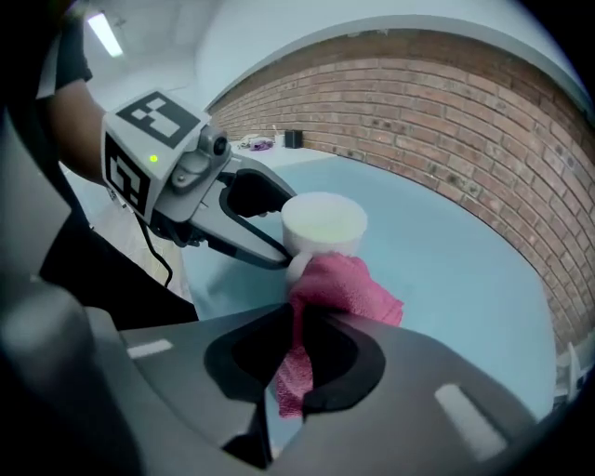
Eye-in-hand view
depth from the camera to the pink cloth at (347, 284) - 3.5 in
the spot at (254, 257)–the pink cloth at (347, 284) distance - 2.9 in
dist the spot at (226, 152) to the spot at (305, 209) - 3.7 in
